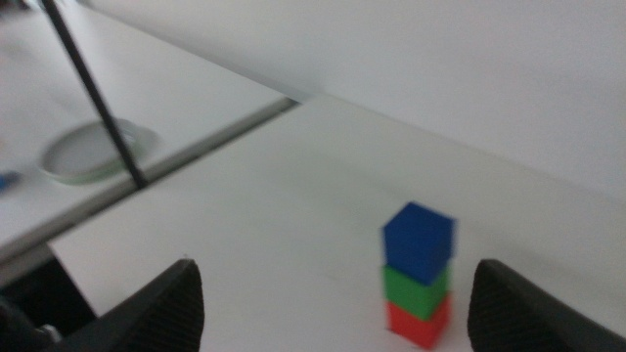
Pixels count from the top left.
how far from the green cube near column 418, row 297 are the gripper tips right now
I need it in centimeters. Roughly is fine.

Approximately 34 cm.

